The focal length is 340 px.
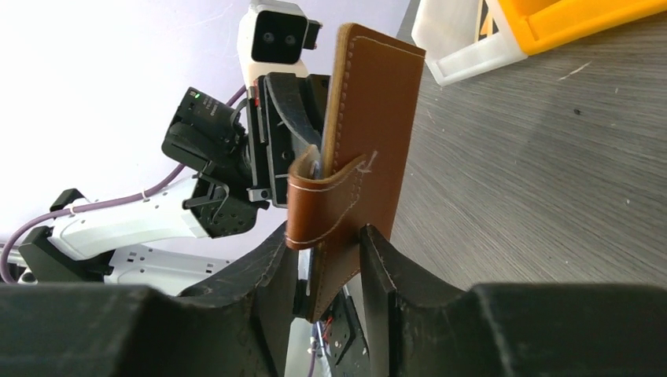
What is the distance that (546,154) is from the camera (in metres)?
0.266

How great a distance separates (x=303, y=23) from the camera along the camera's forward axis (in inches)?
10.29

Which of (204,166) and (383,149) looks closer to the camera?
(383,149)

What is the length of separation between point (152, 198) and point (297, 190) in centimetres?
33.5

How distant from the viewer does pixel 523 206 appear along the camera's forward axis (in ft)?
0.897

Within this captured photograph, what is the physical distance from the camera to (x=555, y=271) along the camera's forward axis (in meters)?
0.234

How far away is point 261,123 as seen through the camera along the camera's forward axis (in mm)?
255

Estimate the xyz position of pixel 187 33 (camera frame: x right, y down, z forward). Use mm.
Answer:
(-276, -292, 630)

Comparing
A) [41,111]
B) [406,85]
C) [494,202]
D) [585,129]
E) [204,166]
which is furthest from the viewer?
[41,111]

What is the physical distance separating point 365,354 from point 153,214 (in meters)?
0.306

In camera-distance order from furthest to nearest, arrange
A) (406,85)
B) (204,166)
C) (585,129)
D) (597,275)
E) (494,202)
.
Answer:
(204,166)
(494,202)
(585,129)
(597,275)
(406,85)

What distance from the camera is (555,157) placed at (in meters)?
0.257

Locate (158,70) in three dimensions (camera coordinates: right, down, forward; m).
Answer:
(-0.340, -0.230, 0.648)

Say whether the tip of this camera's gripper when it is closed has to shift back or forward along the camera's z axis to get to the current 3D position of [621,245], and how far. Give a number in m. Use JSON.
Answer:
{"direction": "forward", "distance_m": 0.051}

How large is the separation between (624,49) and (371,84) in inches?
8.77

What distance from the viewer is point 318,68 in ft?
2.270

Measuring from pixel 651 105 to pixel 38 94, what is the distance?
870 millimetres

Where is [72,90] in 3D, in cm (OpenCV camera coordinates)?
(-49.7, -18.7, 63.6)

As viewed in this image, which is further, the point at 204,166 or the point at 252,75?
the point at 204,166

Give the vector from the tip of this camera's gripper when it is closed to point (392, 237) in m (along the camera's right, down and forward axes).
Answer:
(0.080, 0.047, 0.306)

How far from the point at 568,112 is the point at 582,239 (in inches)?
3.89

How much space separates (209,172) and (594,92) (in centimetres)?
32.5

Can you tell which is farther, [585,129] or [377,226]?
[585,129]

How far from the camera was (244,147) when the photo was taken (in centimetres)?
32.3

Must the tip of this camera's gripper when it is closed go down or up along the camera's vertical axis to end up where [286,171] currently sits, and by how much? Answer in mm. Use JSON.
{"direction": "up", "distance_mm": 30}

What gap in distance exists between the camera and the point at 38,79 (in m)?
0.620

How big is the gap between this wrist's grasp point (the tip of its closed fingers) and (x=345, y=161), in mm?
41
